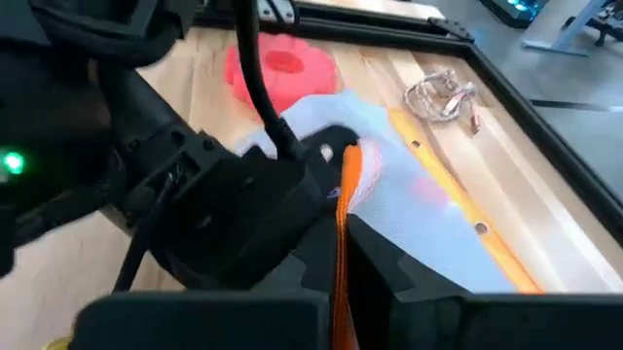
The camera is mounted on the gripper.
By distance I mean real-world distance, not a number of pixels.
distance from the point at (445, 102) to the point at (299, 69)?
Answer: Approximately 7.8 inches.
So how far is the point at (558, 81) from the point at (61, 28)?
Answer: Approximately 127.3 inches.
Would you say the point at (558, 81) lies more than 60 inches from where the camera is?
Answer: Yes.
How far do you reckon the point at (605, 110) is from the point at (299, 88)?
Answer: Approximately 116.4 inches.
From the camera's point of view, which is nearer: the point at (61, 28) or the point at (605, 110)?
Answer: The point at (61, 28).
